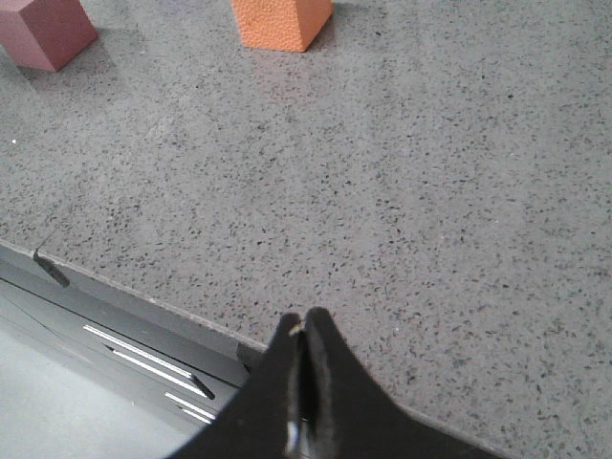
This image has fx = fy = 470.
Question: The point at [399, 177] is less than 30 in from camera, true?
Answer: yes

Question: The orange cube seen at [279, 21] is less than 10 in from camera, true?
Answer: no

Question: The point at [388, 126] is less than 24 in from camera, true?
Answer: yes

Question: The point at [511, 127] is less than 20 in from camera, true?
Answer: yes

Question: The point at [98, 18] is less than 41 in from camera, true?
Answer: yes

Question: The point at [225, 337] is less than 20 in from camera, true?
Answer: yes

